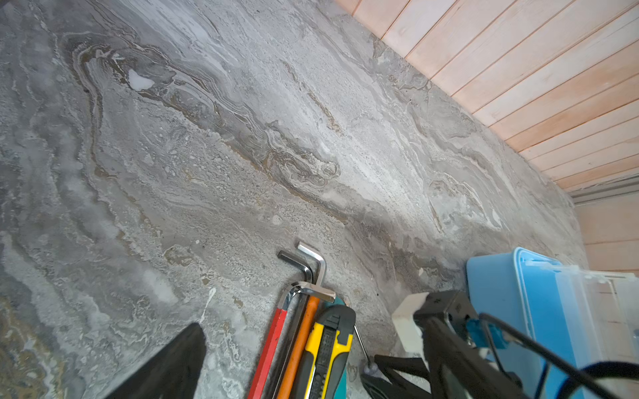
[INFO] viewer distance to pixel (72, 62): 0.196 m
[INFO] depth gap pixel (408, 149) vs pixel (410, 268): 0.065 m
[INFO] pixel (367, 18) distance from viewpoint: 0.430 m
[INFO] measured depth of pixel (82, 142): 0.185 m
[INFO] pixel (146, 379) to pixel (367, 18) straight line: 0.549 m
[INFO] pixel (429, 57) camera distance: 0.464 m
